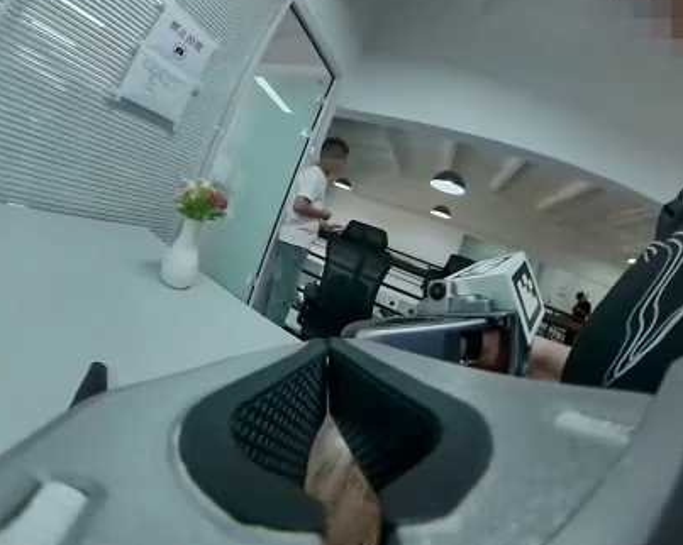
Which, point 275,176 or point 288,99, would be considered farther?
point 275,176

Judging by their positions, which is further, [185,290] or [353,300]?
[353,300]

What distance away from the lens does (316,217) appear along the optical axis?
6.035 ft

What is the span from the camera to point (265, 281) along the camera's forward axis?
2223 mm

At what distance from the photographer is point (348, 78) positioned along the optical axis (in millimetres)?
1969

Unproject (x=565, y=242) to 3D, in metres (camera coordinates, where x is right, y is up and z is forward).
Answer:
(4.643, 0.389, 4.365)

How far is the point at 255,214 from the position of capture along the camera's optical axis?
6.261 ft

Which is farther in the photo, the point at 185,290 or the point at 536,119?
the point at 536,119

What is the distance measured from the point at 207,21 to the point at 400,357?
1473mm

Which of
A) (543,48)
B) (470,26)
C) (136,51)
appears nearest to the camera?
(136,51)

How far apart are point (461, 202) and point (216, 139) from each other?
4992 millimetres

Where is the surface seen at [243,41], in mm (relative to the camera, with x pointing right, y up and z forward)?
(-532, 1206, 950)

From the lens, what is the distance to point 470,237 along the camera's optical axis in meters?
4.92

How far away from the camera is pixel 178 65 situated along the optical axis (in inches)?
29.63

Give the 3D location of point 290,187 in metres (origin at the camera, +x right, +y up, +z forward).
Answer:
(-0.440, 0.727, 2.073)

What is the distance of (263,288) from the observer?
2.24 m

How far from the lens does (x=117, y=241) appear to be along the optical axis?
2.323 feet

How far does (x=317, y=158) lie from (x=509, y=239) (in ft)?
14.86

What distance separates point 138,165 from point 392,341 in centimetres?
124.3

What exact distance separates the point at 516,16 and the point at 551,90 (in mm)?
991

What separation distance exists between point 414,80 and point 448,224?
137.55 inches

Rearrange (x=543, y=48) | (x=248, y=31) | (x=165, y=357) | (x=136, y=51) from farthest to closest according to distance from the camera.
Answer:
(x=543, y=48)
(x=248, y=31)
(x=136, y=51)
(x=165, y=357)

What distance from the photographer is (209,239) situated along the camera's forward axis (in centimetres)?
172.3
